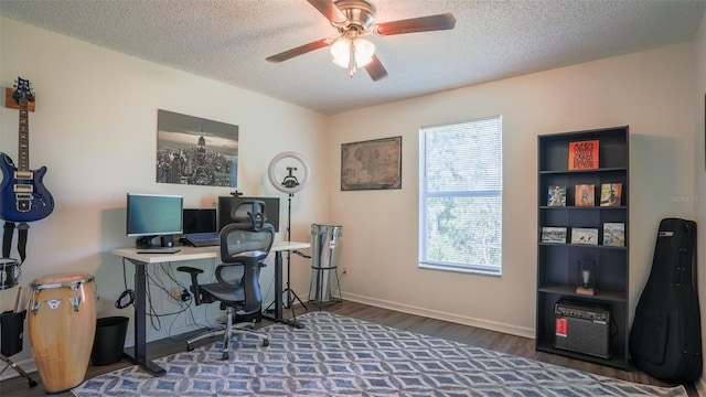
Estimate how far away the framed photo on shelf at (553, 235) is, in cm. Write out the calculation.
Opposite edges: (540, 234), (567, 235)
Actual size: about 22.6 cm
Size in the image = sqrt((567 - 540)^2 + (235 - 234)^2) = 27 px
Focal length: about 370 px
Distance from the camera = focal length * actual size / size in the image = 370 * 22.6 / 27 = 309.7 cm
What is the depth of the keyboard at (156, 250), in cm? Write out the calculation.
Opposite edges: (137, 250), (181, 250)
Actual size: about 34.9 cm
Size in the image = 181 - 137 = 44 px
Distance from the camera = focal length * actual size / size in the image = 370 * 34.9 / 44 = 293.5 cm
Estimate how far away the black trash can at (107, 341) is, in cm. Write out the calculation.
Opposite edges: (113, 316), (105, 365)
Actual size: about 37.7 cm
Size in the image = sqrt((113 - 105)^2 + (365 - 316)^2) = 50 px
Distance from the camera = focal length * actual size / size in the image = 370 * 37.7 / 50 = 279.0 cm
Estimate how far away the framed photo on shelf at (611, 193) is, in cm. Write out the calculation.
Opposite edges: (611, 182), (611, 206)
Actual size: about 19.0 cm
Size in the image = 206 - 182 = 24 px
Distance from the camera = focal length * actual size / size in the image = 370 * 19.0 / 24 = 292.9 cm
